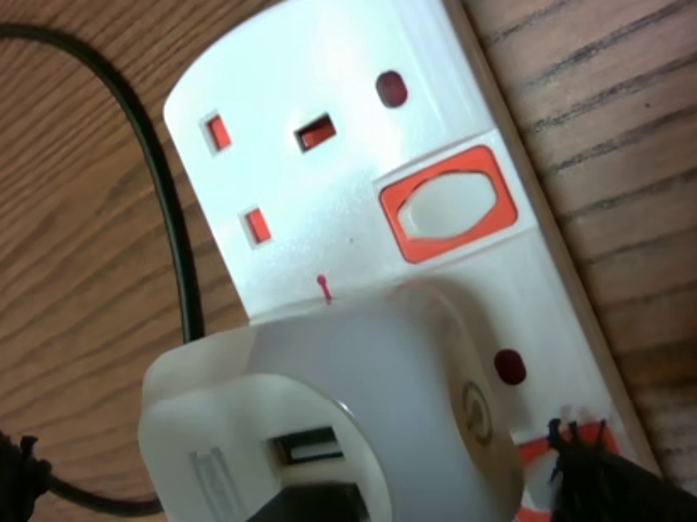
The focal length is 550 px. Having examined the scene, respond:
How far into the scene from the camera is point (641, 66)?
105 mm

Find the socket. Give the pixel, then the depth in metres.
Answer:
[358, 83], 0.102 metres

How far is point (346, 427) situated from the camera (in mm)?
78

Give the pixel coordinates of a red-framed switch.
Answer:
(448,207)

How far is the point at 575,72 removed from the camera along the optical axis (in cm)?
11.0

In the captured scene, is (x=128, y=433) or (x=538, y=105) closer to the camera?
(x=538, y=105)

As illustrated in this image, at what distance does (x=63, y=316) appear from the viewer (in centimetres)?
19.8

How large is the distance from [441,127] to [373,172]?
14mm

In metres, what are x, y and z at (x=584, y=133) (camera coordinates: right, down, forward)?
(0.046, -0.025, 0.111)

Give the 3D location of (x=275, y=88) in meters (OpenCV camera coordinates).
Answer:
(-0.015, -0.034, 0.109)

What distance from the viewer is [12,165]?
193 mm

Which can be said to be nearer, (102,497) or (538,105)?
(538,105)

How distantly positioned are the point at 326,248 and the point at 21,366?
0.581 feet

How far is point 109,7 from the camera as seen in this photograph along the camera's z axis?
15.7 centimetres

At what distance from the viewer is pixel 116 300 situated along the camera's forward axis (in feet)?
0.599

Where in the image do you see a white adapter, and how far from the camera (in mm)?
[338,424], 79 mm

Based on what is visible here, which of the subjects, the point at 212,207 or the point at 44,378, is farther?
the point at 44,378

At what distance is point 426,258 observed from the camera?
0.339 ft

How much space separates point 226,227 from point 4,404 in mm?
182

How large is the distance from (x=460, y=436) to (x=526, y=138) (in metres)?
0.067
